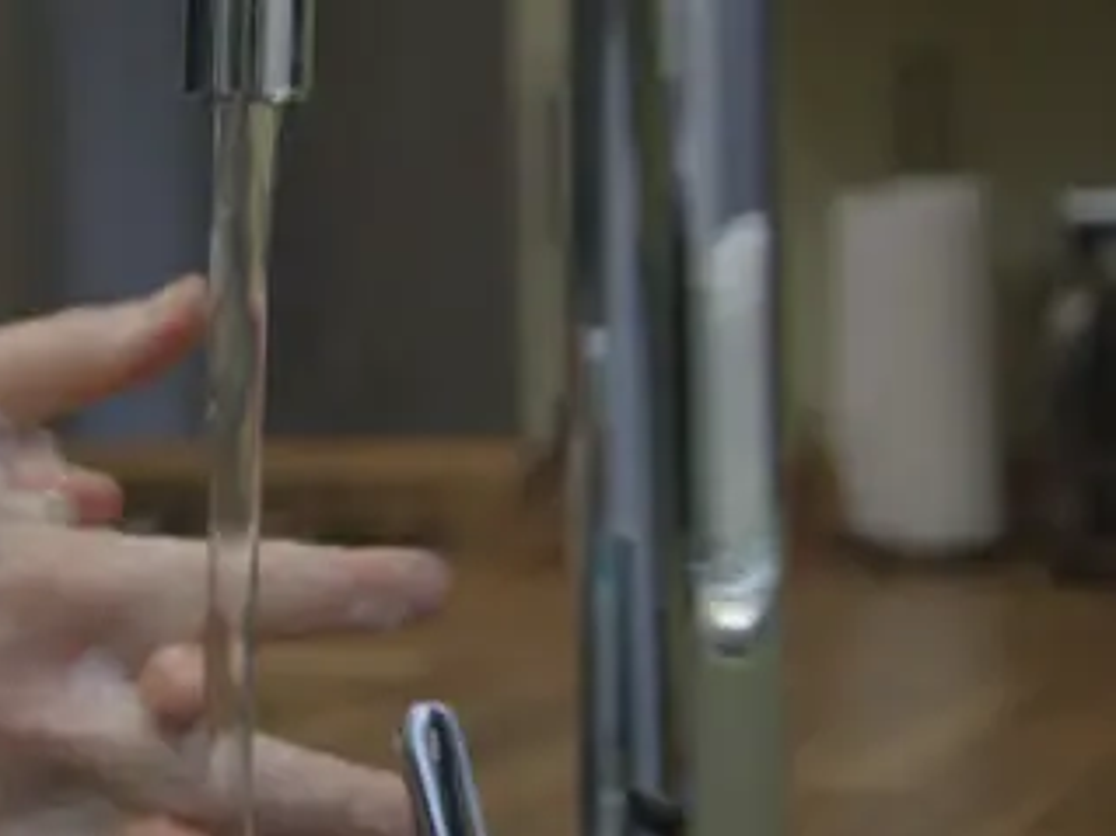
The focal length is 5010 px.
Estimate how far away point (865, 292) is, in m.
3.68
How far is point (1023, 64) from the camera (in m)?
3.79
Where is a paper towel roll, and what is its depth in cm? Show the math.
Pixel: (914, 365)
Edge pixels: (907, 180), (925, 550)
Apparent size = √((925 - 907)² + (550 - 180)²) = 370 px
True size ≈ 27.0 cm
Depth = focal length × true size / apparent size = 5010 × 27.0 / 370 = 365.6 cm
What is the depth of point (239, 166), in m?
1.45
